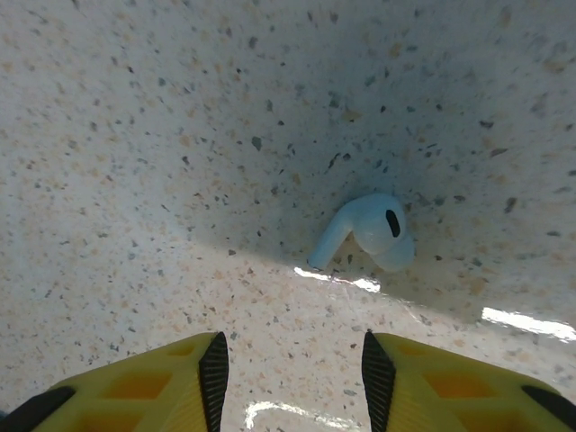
### What three-part shift, in the hand's frame, reaches the white earbud?
A: 21 millimetres right / 32 millimetres down / 15 millimetres forward
B: 21 millimetres left / 32 millimetres up / 15 millimetres forward
C: 21 millimetres right / 32 millimetres up / 15 millimetres forward
D: 21 millimetres left / 32 millimetres down / 15 millimetres forward
C

